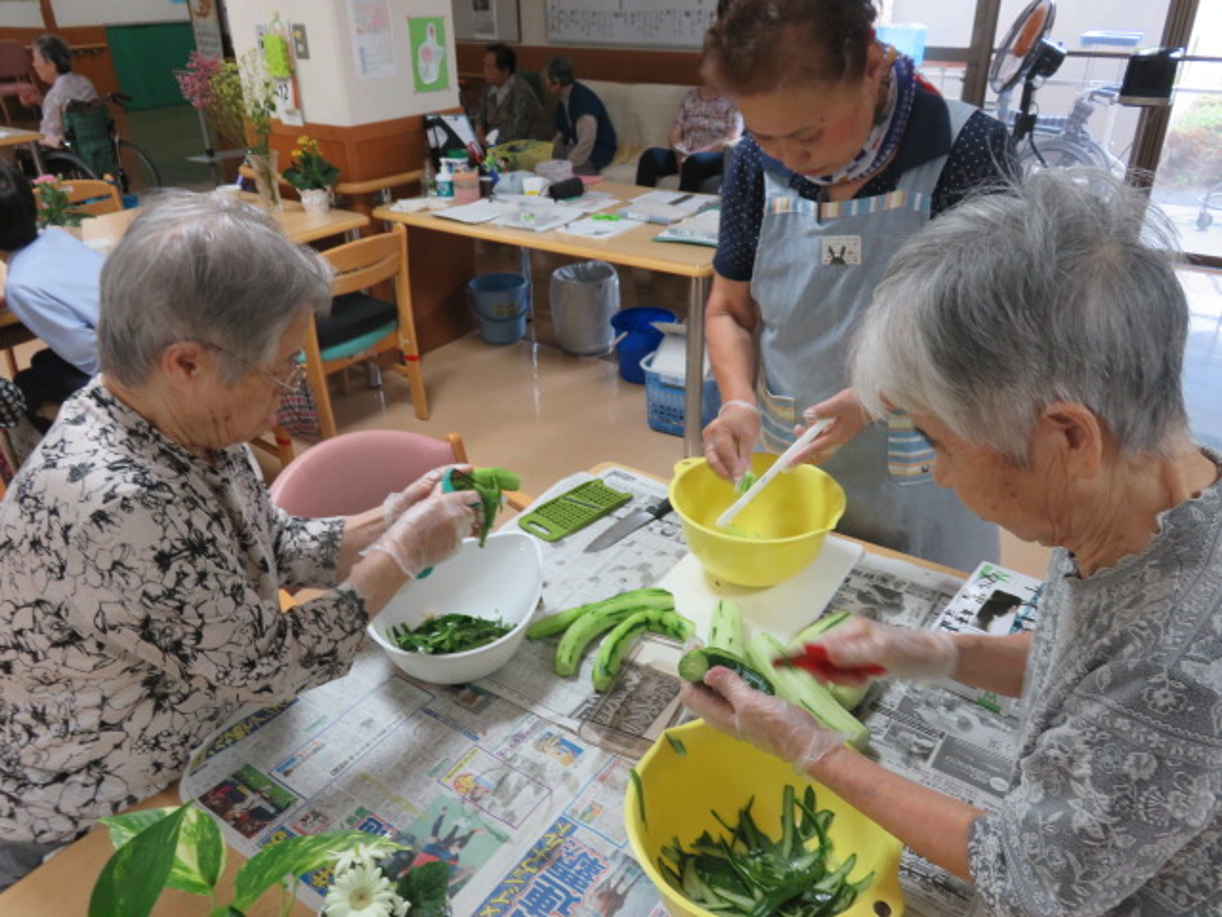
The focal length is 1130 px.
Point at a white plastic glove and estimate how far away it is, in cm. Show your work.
Position in the image: (760, 719)
Edges: (684, 682), (833, 749)
Size in pixels = sqrt((833 - 684)^2 + (749 - 682)^2) = 163 px
Physical size: about 17.1 cm
Distance from the camera = focal length * physical size / size in pixels = 1130 * 17.1 / 163 = 118.5 cm
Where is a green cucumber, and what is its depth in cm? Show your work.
Position in the image: (602, 606)
Edges: (527, 629), (669, 593)
Size in pixels = sqrt((669 - 527)^2 + (629 - 593)^2) = 146 px
Physical size: about 19.8 cm
Distance from the camera = focal length * physical size / size in pixels = 1130 * 19.8 / 146 = 153.2 cm
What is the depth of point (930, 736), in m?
1.334
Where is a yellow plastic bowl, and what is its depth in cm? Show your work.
Position in the image: (760, 524)
Edges: (680, 518), (839, 520)
Size in pixels = sqrt((839 - 680)^2 + (520 - 518)^2) = 159 px
Physical size: about 23.2 cm
Distance from the camera = focal length * physical size / size in pixels = 1130 * 23.2 / 159 = 164.9 cm
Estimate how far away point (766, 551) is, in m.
1.479
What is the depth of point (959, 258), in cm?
99.1
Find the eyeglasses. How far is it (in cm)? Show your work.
Position in the image: (275, 377)
Edges: (199, 342), (304, 377)
Size in pixels = sqrt((304 - 199)^2 + (377 - 342)^2) = 111 px
Physical size: about 13.5 cm
Distance from the camera = focal length * physical size / size in pixels = 1130 * 13.5 / 111 = 137.4 cm
